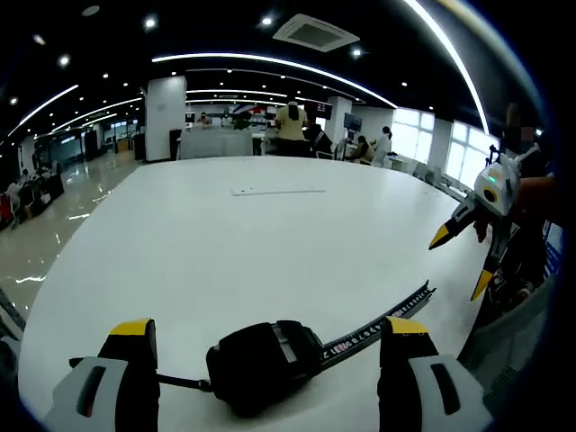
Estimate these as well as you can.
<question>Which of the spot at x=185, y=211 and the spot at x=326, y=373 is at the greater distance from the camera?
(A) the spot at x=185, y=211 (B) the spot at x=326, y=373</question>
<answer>A</answer>
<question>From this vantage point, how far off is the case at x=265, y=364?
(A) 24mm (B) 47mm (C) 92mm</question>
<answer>C</answer>
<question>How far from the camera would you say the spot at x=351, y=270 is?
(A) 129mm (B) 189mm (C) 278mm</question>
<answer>C</answer>
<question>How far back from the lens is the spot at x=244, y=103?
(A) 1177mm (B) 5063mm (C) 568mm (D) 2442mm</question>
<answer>B</answer>
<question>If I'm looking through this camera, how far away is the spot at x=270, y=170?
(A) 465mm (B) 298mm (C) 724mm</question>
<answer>C</answer>
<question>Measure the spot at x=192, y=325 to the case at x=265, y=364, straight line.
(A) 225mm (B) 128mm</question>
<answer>B</answer>
